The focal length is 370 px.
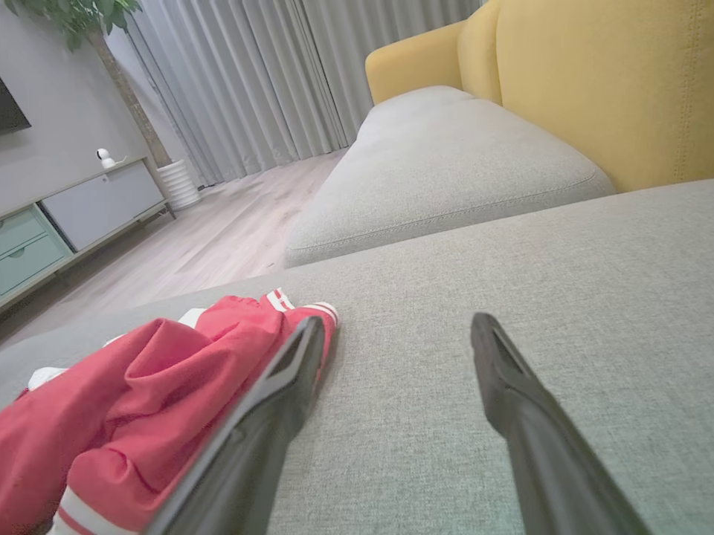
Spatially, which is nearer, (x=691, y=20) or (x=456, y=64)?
(x=691, y=20)

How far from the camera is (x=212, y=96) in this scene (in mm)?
3551

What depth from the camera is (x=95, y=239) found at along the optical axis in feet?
7.619

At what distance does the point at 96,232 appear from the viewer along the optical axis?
2342 millimetres

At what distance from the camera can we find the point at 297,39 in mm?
3277

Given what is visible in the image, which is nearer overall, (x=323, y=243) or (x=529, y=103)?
(x=323, y=243)

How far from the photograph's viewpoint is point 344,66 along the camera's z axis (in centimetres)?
333.0

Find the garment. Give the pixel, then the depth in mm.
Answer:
(139, 386), 181 mm

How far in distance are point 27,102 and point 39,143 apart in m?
0.249

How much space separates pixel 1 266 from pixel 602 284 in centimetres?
244.6

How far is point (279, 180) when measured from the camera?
315.4cm

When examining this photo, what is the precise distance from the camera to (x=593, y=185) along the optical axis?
1.693 feet

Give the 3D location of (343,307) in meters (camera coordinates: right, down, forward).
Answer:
(-0.011, 0.034, 0.304)

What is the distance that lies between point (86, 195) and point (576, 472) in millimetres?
2839

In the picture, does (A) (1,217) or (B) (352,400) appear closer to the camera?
(B) (352,400)

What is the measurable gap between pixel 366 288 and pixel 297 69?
356.4cm

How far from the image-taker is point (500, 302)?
0.808 feet

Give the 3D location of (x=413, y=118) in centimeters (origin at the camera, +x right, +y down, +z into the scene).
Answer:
(19.5, -50.4, 127.4)
